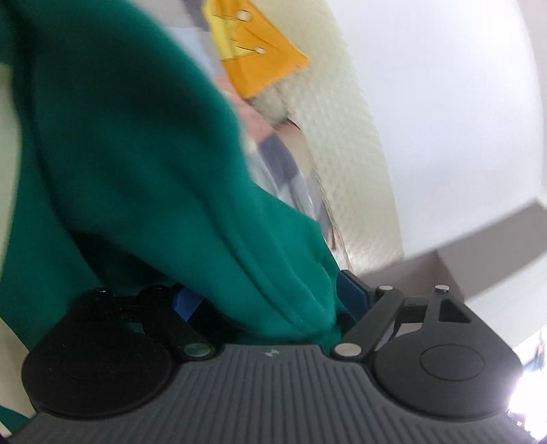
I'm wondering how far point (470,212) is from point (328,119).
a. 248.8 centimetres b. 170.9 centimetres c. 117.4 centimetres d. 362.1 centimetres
c. 117.4 centimetres
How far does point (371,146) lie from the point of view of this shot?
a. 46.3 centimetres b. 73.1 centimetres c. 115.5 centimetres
c. 115.5 centimetres
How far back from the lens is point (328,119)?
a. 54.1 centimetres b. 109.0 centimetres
b. 109.0 centimetres
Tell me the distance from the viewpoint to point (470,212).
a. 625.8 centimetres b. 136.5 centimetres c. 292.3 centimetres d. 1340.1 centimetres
b. 136.5 centimetres
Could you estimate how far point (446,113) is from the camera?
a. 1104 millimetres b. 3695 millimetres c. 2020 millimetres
a. 1104 millimetres
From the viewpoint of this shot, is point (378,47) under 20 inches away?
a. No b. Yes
a. No
